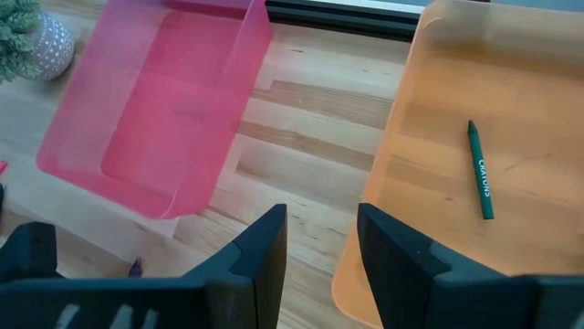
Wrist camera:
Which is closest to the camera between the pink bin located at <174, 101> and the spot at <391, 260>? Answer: spot at <391, 260>
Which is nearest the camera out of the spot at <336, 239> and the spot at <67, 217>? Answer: spot at <336, 239>
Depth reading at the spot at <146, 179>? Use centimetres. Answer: 35.0
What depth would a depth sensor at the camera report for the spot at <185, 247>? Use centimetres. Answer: 31.9
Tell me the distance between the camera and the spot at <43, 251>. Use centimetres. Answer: 25.3
